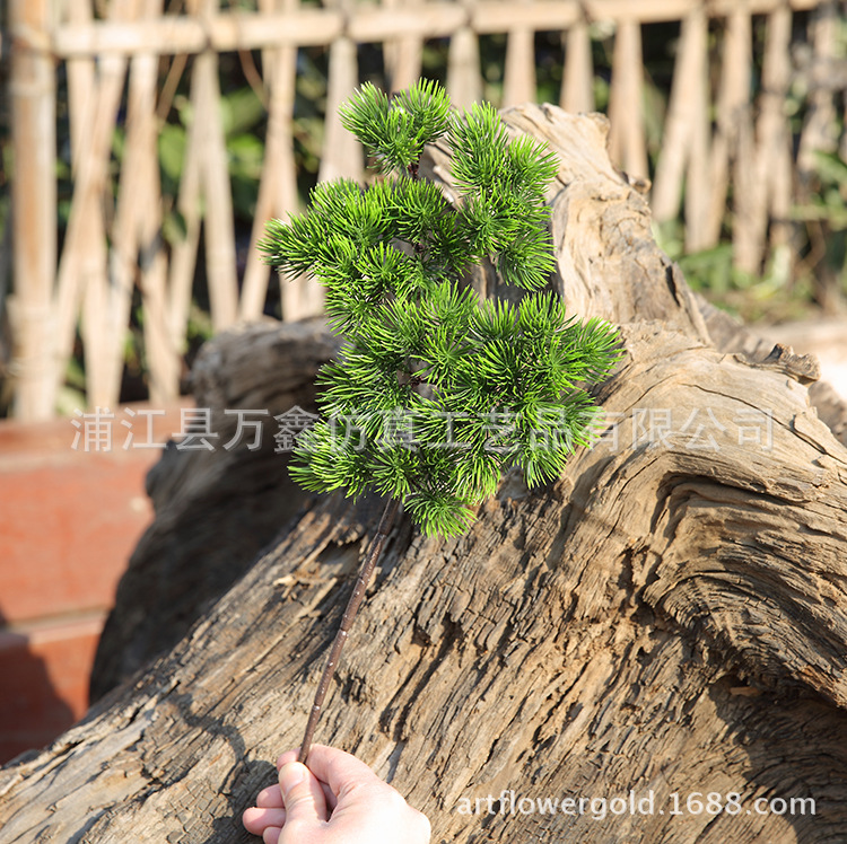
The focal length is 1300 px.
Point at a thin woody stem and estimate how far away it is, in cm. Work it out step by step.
Position in the image: (347, 623)
Opposite edges: (299, 758), (394, 499)
Apparent size = √((394 - 299)² + (758 - 499)²) = 276 px
Real size ≈ 15.5 cm
Depth = focal length · real size / apparent size = 1300 · 15.5 / 276 = 73.0 cm
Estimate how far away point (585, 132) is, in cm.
88.4
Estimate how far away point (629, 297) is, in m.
0.817
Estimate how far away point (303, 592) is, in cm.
83.9
